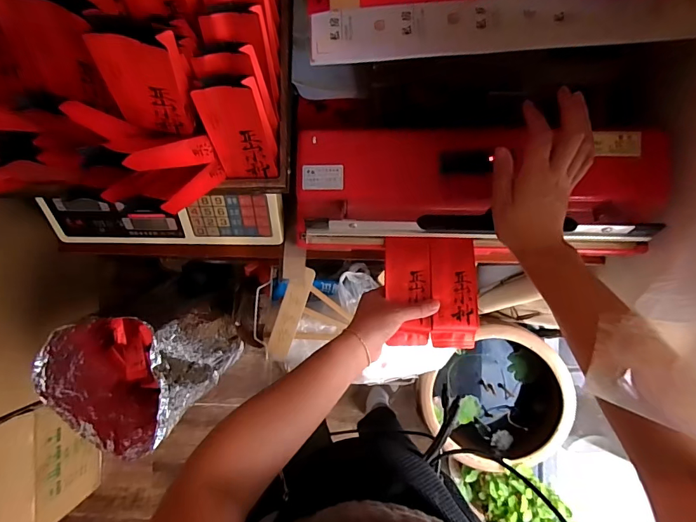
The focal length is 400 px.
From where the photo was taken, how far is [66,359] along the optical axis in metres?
0.919

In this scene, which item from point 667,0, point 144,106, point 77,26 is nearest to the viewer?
point 77,26

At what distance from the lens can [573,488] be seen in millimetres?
1091

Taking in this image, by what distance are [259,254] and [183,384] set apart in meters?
0.502

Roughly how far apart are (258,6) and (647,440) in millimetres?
458

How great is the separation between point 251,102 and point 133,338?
942 mm

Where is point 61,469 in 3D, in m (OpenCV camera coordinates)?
(-0.816, 0.592, 1.065)

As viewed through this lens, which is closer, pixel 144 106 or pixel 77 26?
pixel 77 26

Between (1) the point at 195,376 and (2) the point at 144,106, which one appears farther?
(1) the point at 195,376

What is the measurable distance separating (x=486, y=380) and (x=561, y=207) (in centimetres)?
77.0

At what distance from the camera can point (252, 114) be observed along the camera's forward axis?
342 mm

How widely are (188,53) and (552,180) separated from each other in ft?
1.135

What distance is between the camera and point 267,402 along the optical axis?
0.391 m

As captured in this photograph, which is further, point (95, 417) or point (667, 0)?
point (95, 417)

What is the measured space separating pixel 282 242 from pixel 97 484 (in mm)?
1218

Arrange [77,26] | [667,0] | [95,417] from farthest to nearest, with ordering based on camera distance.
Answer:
[95,417] > [667,0] > [77,26]

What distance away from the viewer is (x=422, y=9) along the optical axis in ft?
1.402

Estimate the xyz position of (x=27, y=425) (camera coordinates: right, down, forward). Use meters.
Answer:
(-0.822, 0.422, 0.953)

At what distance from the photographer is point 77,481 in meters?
1.127

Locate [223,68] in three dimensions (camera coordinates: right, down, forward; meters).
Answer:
(-0.107, -0.164, 0.334)

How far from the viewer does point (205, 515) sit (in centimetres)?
31.2

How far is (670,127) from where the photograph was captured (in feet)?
1.648

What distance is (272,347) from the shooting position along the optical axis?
27.13 inches
